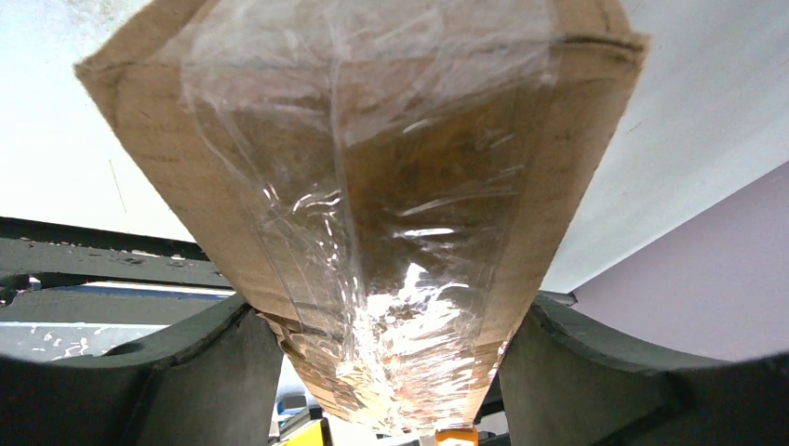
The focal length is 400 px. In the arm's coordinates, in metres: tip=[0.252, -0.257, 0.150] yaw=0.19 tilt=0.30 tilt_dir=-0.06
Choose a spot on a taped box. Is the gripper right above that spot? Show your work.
Taped box: pixel (366, 138)
Where the gripper would land: (390, 271)
Gap right in the image ≈ -0.010 m
Gap up in the image ≈ 0.094 m
Image right, in the arm's axes = (cos(yaw), sin(yaw)) = (cos(0.19), sin(0.19)) = (0.982, 0.189)
Image up, in the arm's axes = (-sin(yaw), cos(yaw)) = (-0.189, 0.982)
Move = gap right * image right + gap up * image up = -0.010 * (0.982, 0.189) + 0.094 * (-0.189, 0.982) = (-0.028, 0.090) m
Goal = tip + move = (0.252, -0.257) + (-0.028, 0.090) = (0.224, -0.167) m
Length of the move = sqrt((-0.028)^2 + 0.090^2) = 0.094 m
Lined up (within 0.02 m)? 0.094 >= 0.02, so no
